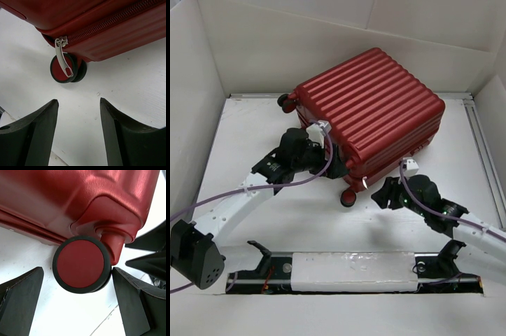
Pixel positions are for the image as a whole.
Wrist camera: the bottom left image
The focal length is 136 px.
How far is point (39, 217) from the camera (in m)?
0.150
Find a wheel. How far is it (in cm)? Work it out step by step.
Position in the image: (79, 264)
Opposite edges: (52, 264), (110, 264)
Apparent size = 110 - 52 = 58 px
Physical size ~ 5.9 cm
Distance from the camera = focal length * physical size / apparent size = 136 * 5.9 / 58 = 13.8 cm
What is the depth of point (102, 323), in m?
0.373
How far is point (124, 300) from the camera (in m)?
0.109
